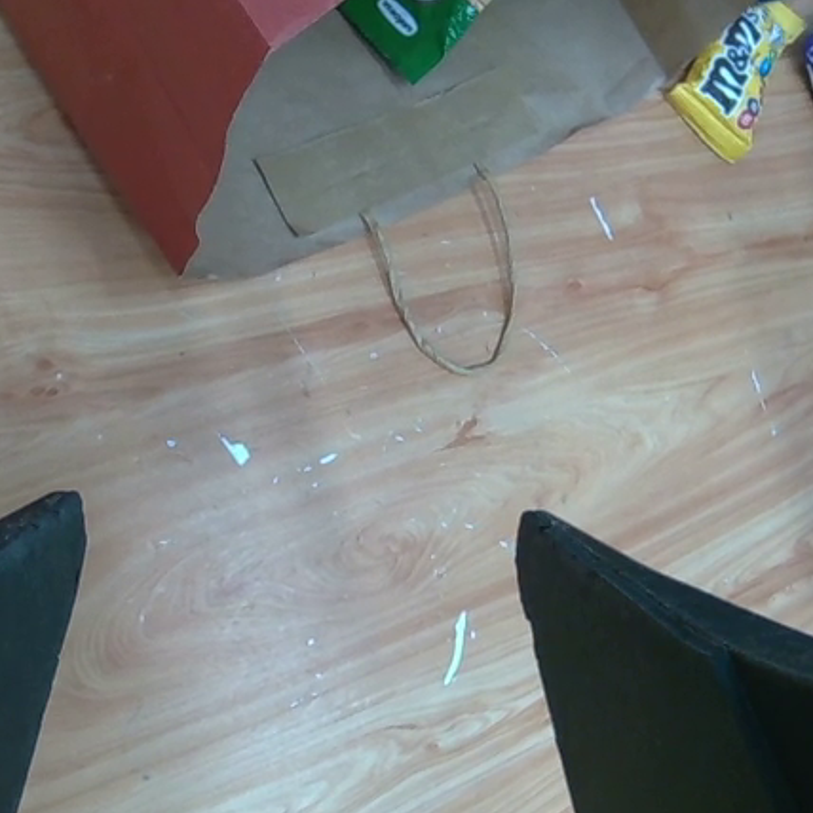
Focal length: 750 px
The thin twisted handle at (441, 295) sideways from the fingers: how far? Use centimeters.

6.6 centimeters right.

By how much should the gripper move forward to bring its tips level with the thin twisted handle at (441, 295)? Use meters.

0.204 meters.

